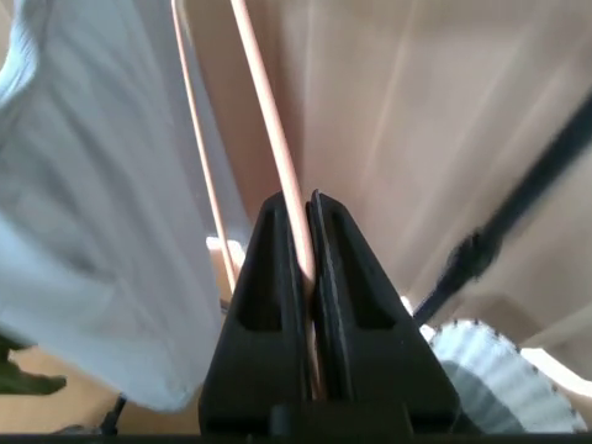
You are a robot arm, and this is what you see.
> What's the camera depth reading for the spot at pixel (292, 100)?
1: 35.3 centimeters
2: 136.2 centimeters
3: 267.7 centimeters
4: 69.3 centimeters
4
> What's the camera depth reading for the spot at pixel (543, 27)?
1: 10.7 centimeters
2: 48.1 centimeters
3: 5.1 centimeters
4: 22.7 centimeters
2
> What's the camera depth reading for the spot at pixel (474, 216)?
1: 21.7 centimeters
2: 11.5 centimeters
3: 76.8 centimeters
4: 40.8 centimeters
3
> What's the camera depth reading for the spot at pixel (333, 179)?
1: 148.7 centimeters
2: 83.4 centimeters
3: 265.1 centimeters
2
> What's the camera depth reading for the spot at pixel (284, 69)?
1: 119.0 centimeters
2: 34.5 centimeters
3: 64.1 centimeters
4: 18.6 centimeters
3
> What's the camera depth reading for the spot at pixel (333, 173)?
1: 42.3 centimeters
2: 21.8 centimeters
3: 81.9 centimeters
3
> Could you tell me how far apart the spot at pixel (333, 179) and the spot at pixel (543, 27) really are?
1: 125.3 centimeters
2: 25.5 centimeters
3: 43.4 centimeters
4: 73.7 centimeters
3
> What's the depth to the spot at pixel (449, 89)?
1: 57.8 centimeters
2: 21.0 centimeters
3: 29.4 centimeters
4: 41.2 centimeters
1
